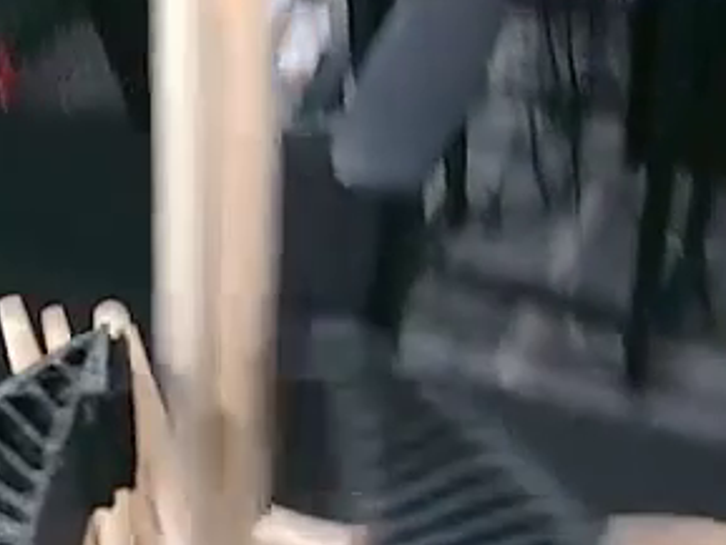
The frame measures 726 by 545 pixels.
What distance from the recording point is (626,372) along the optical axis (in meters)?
1.370

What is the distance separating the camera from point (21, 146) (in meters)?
0.488

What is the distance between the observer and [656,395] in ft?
4.465

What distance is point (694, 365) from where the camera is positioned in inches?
54.92

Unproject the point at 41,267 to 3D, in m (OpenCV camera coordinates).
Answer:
(-0.138, -0.001, 0.480)

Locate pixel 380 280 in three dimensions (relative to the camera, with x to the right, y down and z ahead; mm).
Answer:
(11, 5, 738)

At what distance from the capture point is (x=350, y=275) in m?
0.760

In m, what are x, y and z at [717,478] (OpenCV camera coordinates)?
(0.109, 0.063, 0.384)

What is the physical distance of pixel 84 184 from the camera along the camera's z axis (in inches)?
19.71

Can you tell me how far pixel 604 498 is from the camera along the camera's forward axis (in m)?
0.380

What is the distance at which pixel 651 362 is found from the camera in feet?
4.583

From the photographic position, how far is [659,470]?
15.26 inches
